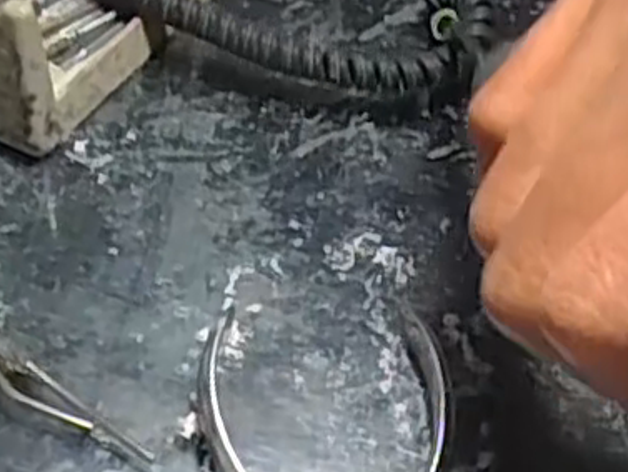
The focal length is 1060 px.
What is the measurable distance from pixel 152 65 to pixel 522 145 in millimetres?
193

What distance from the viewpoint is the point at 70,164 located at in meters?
0.300

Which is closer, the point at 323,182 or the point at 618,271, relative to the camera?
the point at 618,271

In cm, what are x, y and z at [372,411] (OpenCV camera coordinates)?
(1.4, 4.2, 25.9)

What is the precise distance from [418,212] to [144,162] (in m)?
0.080

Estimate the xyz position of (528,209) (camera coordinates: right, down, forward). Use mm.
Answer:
(30, -4, 148)

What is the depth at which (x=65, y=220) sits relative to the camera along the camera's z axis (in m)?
0.287

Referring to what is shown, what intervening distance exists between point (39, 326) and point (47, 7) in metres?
0.117

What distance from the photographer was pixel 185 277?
0.279 m

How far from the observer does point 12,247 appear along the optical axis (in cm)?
27.9

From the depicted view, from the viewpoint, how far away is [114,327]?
0.875 feet

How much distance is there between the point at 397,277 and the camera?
28.4cm

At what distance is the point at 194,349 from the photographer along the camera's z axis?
26.3cm

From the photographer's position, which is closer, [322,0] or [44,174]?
[44,174]

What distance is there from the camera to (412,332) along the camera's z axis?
273 millimetres

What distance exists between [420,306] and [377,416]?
3.5 centimetres

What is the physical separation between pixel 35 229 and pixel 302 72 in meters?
0.090

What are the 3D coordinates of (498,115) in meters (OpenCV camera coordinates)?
(0.029, -0.019, 0.167)

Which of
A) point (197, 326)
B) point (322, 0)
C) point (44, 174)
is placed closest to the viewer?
point (197, 326)

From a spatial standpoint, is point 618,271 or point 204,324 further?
point 204,324

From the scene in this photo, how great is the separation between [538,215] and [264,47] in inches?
7.34

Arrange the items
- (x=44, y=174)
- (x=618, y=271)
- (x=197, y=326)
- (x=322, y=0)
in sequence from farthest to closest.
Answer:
(x=322, y=0) → (x=44, y=174) → (x=197, y=326) → (x=618, y=271)

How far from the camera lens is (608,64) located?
0.493 feet
